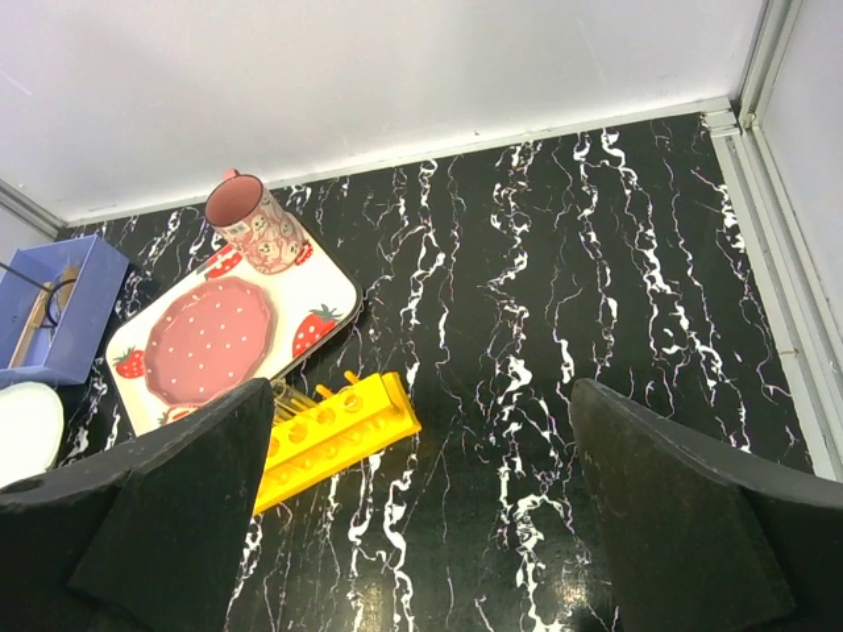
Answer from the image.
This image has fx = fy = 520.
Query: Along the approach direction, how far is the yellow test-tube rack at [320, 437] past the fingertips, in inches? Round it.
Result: Looks like 6in.
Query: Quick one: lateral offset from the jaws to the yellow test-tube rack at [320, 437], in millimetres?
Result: That's 101mm to the left.
